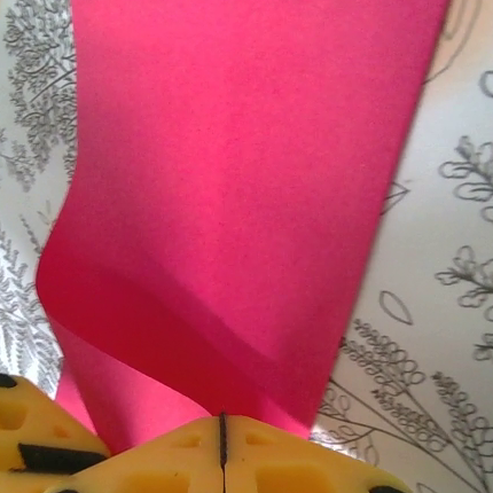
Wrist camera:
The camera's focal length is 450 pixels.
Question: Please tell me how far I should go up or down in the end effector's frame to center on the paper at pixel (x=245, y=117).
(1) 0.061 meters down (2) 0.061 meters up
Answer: 2

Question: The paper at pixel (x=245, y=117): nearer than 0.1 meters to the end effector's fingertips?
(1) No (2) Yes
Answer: 2

